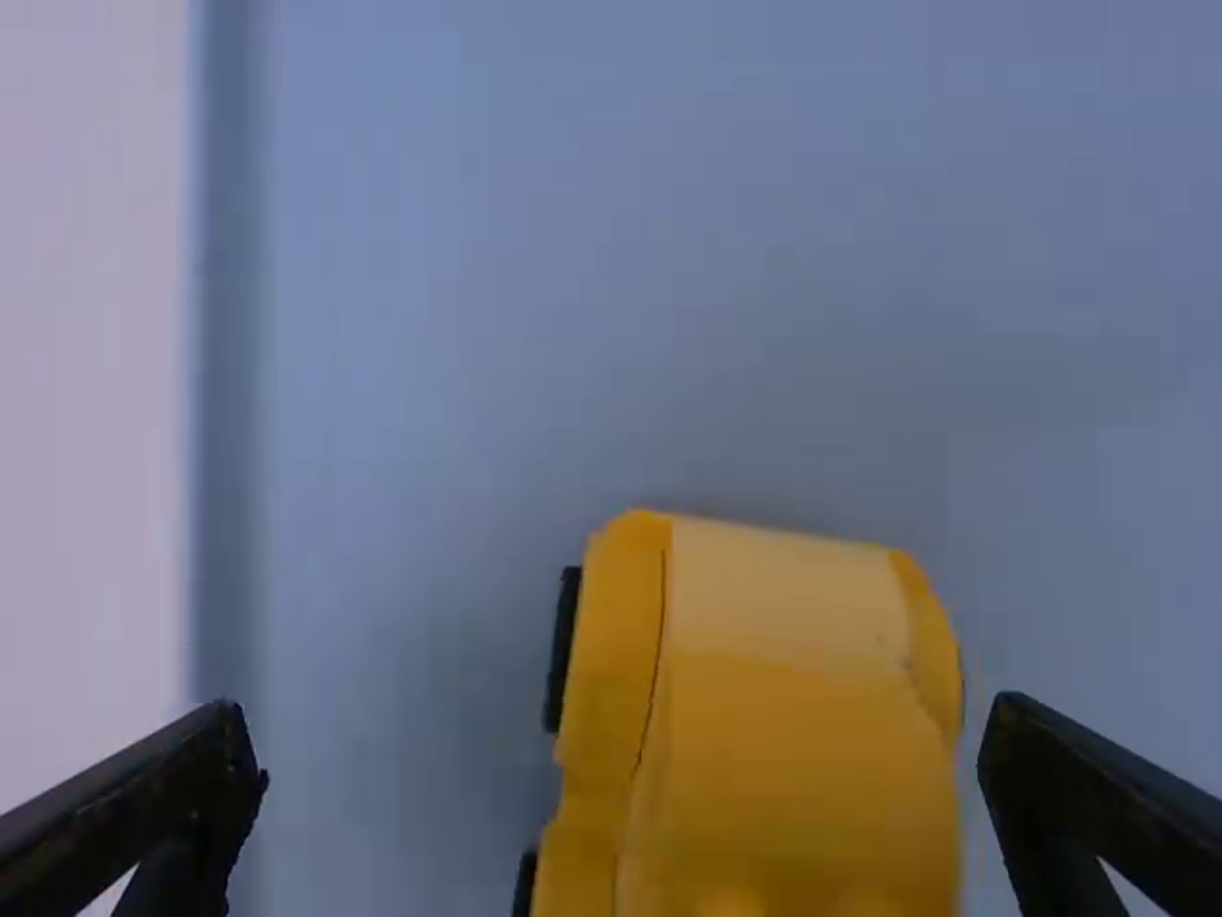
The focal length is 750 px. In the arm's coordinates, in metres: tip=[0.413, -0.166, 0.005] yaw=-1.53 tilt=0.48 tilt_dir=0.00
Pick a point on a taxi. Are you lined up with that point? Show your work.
Taxi: pixel (793, 746)
Spot straight below the gripper: (618, 742)
Error right in the picture ≈ 0.019 m
Error up in the picture ≈ 0.004 m
Picture right, in the arm's axes = (cos(yaw), sin(yaw)) = (cos(-1.53), sin(-1.53)) = (0.041, -0.999)
Picture up, in the arm's axes = (-sin(yaw), cos(yaw)) = (0.999, 0.041)
Move = error right × picture right + error up × picture up = 0.019 × (0.041, -0.999) + 0.004 × (0.999, 0.041) = (0.005, -0.019) m
New position = tip + move = (0.413, -0.166) + (0.005, -0.019) = (0.418, -0.185) m
Length of the move = √(0.005² + (-0.019)²) = 0.01965 m
Lined up (within 0.02 m)? 0.01965 < 0.02, so yes
